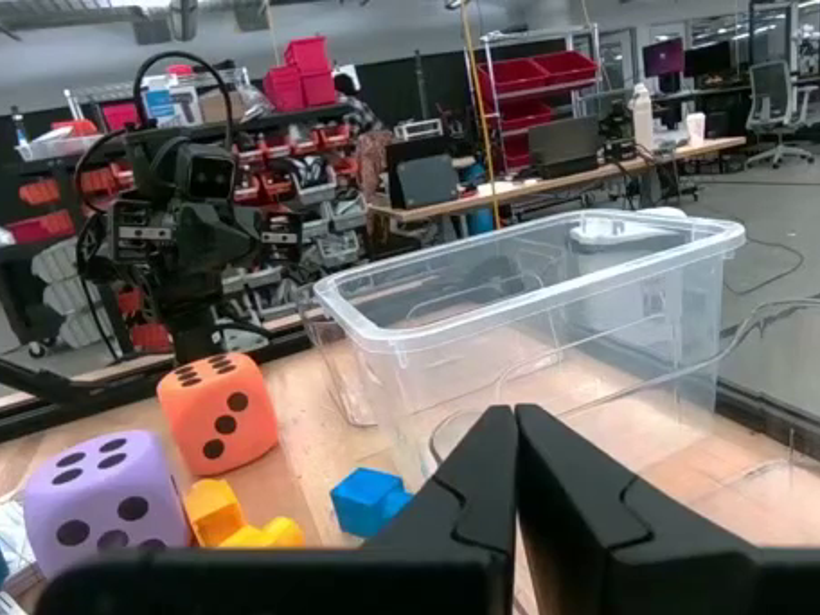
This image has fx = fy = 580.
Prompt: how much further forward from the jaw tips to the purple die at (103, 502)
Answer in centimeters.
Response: 19.1 cm

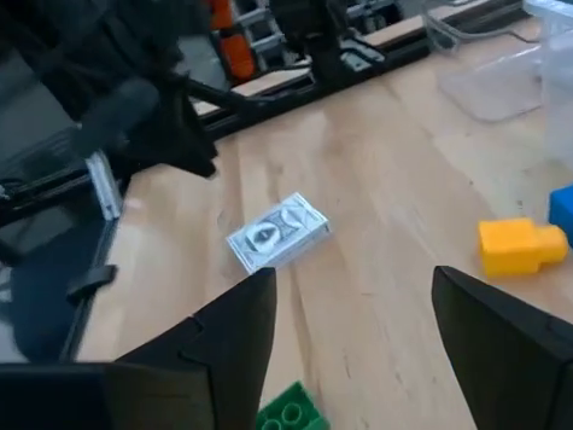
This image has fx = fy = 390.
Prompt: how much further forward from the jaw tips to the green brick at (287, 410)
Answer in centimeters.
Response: 9.8 cm

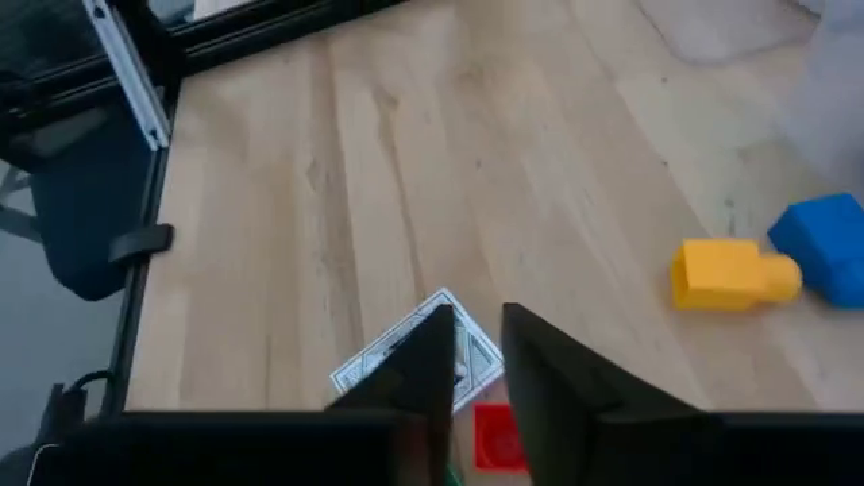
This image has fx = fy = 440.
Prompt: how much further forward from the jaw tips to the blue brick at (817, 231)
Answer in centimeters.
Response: 12.6 cm

